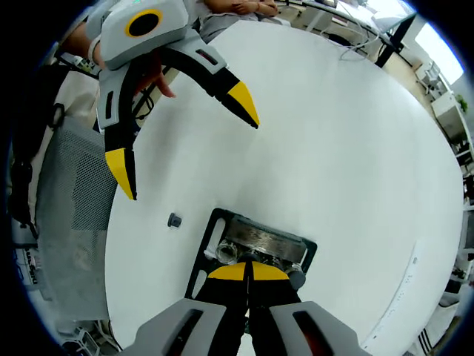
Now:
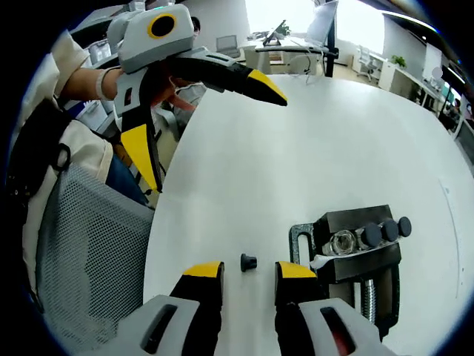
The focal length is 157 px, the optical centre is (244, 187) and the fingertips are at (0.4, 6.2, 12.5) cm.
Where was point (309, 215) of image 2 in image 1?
[235, 205]
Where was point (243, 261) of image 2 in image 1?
[170, 218]
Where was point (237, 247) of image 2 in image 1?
[172, 205]
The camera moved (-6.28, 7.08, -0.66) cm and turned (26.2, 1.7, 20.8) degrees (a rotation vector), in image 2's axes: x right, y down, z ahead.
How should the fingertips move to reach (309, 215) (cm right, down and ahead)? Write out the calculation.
In image 1: (235, 205)
Lens distortion: small
Corrected for the turn = (235, 205) rotated by (-26.2, -1.7, -20.8) degrees = (251, 290)
Disparity in y = 290 - 215 = 75 px
Pixels from centre = 290 - 187 = 103 px
Depth = (focal length · move down - pixels from centre · move ahead) / disparity = (157 · 7.08 - 103 · (-0.66)) / 75 = (1111.56 - (-67.98)) / 75 = 1179.54 / 75 = 15.7 cm
Right of the camera ≈ 6.9 cm
Down from the camera ≈ 3.0 cm
Offset = (right, down, depth) - fingertips = (6.9, 3.0, 15.7) - (0.4, 6.2, 12.5) = (6.5, -3.2, 3.2) cm
Is that point where the fingertips would close? no
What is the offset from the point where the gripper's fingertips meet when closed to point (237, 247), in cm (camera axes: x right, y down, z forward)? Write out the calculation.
In image 1: (172, 205)
Lens distortion: small
Corrected for the turn = (172, 205) rotated by (-26.2, -1.7, -20.8) degrees = (178, 322)
Disparity in y = 322 - 247 = 75 px
Pixels from centre = 322 - 187 = 135 px
Depth = (focal length · move down - pixels from centre · move ahead) / disparity = (157 · 7.08 - 135 · (-0.66)) / 75 = (1111.56 - (-89.1)) / 75 = 1200.66 / 75 = 16.0 cm
Right of the camera ≈ -0.8 cm
Down from the camera ≈ 6.4 cm
Offset = (right, down, depth) - fingertips = (-0.8, 6.4, 16.0) - (0.4, 6.2, 12.5) = (-1.2, 0.2, 3.5) cm
Is that point where the fingertips would close? no
